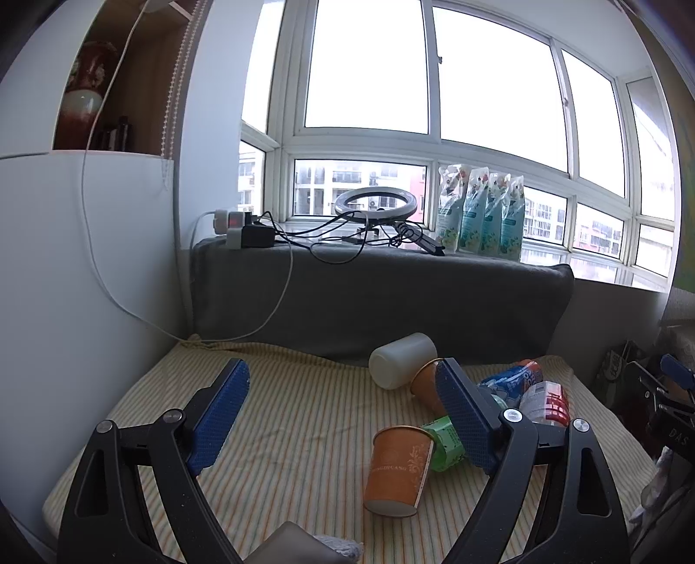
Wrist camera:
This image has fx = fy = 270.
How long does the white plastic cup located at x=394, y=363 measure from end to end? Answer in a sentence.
The overall length of the white plastic cup located at x=394, y=363 works out to 11.4 cm.
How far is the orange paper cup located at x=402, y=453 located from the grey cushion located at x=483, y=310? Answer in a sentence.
Measured point to point, the orange paper cup located at x=402, y=453 and the grey cushion located at x=483, y=310 are 36.2 cm apart.
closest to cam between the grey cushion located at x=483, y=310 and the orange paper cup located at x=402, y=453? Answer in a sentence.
Out of the grey cushion located at x=483, y=310 and the orange paper cup located at x=402, y=453, closest to the camera is the orange paper cup.
